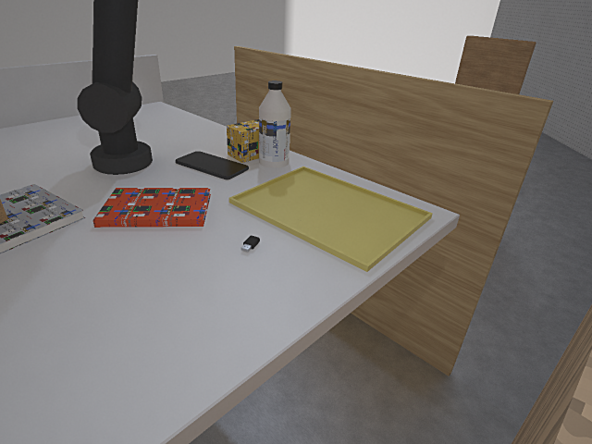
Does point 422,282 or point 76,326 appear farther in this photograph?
point 422,282

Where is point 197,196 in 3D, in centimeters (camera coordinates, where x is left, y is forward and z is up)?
(18.1, 71.1, 4.7)

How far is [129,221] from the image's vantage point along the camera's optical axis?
631mm

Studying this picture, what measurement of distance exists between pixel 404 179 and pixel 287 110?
508 mm

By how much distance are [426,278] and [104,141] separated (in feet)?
3.256

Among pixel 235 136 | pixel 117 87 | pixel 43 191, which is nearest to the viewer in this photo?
pixel 43 191

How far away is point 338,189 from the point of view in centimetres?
78.6

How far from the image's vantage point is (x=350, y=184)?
791 mm

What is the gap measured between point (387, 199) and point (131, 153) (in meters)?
0.541

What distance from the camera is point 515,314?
159.8 cm

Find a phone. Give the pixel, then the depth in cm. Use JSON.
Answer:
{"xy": [212, 165], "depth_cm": 85.3}

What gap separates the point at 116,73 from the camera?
2.402 ft

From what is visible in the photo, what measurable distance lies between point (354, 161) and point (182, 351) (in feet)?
3.207

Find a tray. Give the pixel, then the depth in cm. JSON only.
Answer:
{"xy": [334, 215], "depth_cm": 69.4}

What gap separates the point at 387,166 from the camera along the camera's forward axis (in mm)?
1205

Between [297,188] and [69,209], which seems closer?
[69,209]

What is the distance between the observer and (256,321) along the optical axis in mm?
468

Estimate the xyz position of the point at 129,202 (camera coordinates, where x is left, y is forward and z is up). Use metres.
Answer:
(0.294, 0.682, 0.035)

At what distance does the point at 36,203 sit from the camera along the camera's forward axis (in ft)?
2.154
